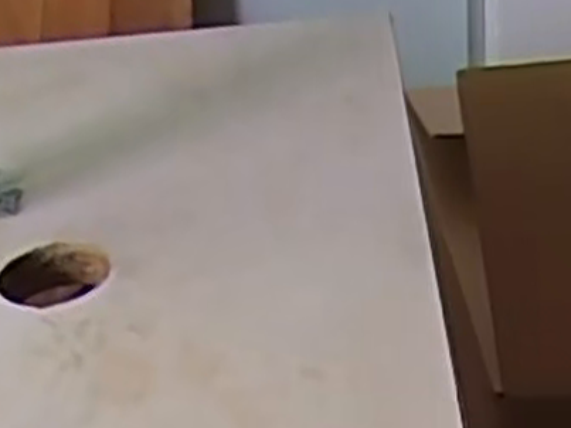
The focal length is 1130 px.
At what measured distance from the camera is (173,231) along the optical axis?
592 mm

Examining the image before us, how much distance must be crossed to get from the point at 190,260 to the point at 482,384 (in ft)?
1.390

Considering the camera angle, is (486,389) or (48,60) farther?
(486,389)

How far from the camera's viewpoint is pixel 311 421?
0.463 metres

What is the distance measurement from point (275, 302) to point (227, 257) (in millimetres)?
43

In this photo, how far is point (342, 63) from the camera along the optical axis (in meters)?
0.765

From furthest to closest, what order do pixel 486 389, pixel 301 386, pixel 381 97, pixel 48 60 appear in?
pixel 486 389 > pixel 48 60 > pixel 381 97 > pixel 301 386

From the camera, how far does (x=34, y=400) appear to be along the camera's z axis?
491 mm

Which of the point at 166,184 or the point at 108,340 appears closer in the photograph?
the point at 108,340

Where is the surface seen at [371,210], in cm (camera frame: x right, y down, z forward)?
(4.5, -0.2, 60.5)

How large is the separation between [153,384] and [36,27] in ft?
4.012

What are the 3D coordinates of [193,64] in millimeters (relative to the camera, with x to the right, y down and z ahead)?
(-62, -101, 760)

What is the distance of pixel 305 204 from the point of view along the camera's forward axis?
1.993 feet

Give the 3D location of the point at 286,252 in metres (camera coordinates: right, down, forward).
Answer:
(0.000, 0.019, 0.569)

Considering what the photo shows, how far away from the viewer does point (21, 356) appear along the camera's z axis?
1.700 feet

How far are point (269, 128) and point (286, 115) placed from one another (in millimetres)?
23

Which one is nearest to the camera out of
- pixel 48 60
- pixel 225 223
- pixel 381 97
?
pixel 225 223

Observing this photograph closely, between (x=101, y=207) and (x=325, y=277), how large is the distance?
146 millimetres

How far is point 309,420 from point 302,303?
8.5 centimetres

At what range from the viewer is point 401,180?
2.047 ft

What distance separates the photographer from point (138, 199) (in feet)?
2.090

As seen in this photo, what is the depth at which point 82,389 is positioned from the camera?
495 mm

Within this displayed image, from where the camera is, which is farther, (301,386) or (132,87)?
(132,87)
